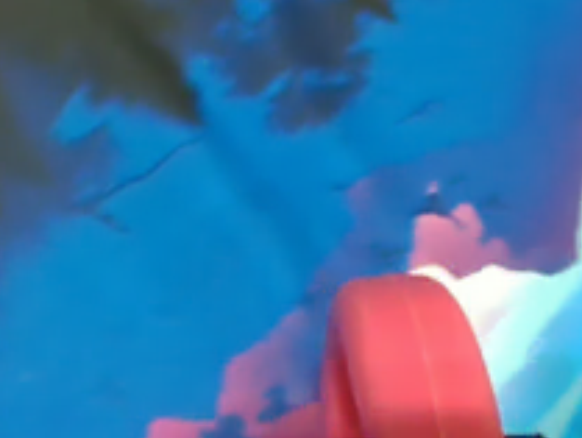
Seen from the camera, the surface at column 419, row 87 lies at a depth of fifty-three centimetres.
The image puts the surface at column 232, row 152 at a depth of fifty-one centimetres.
The distance between the lens and the surface at column 93, row 322 is forty-nine centimetres.
Looking through the camera, the surface at column 346, row 26 is about fifty-three centimetres away.
The surface at column 555, row 305 is at a depth of fifty-three centimetres.
The actual distance between the surface at column 54, row 325 and the surface at column 555, row 305 is close to twenty-one centimetres.
The image puts the surface at column 54, row 325 at a depth of forty-nine centimetres.
